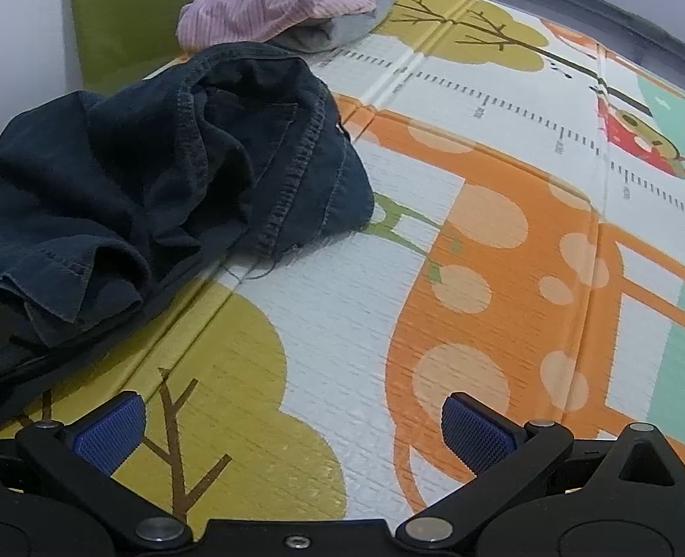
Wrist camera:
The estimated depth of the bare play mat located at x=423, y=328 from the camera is 34.9 centimeters.
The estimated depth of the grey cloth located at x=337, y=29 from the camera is 54.8 centimeters.
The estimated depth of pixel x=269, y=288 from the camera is 35.3 centimeters.
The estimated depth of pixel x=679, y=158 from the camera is 55.5 centimeters.
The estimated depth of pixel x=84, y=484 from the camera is 5.8 centimeters.
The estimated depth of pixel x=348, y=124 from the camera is 48.0 centimeters.
